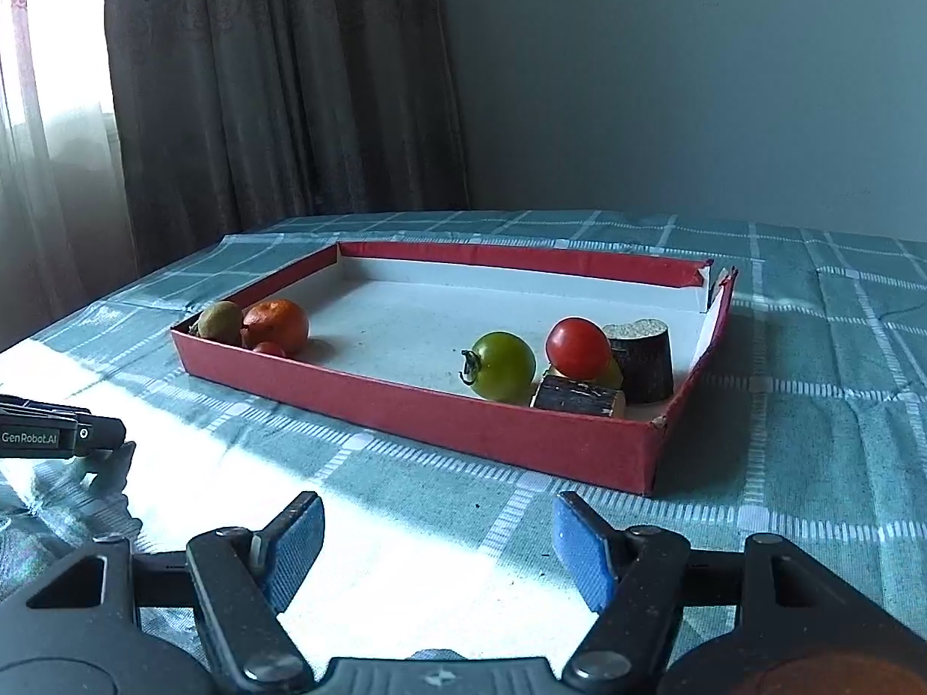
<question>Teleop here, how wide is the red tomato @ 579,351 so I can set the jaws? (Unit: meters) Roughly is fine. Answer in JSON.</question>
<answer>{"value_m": 0.03}</answer>
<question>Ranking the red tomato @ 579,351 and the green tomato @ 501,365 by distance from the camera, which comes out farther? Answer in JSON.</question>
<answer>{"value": "green tomato"}</answer>
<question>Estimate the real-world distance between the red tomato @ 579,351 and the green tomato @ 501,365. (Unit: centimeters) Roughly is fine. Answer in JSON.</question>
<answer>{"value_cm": 5}</answer>
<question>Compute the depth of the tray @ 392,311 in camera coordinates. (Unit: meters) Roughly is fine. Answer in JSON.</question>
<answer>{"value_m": 0.40}</answer>
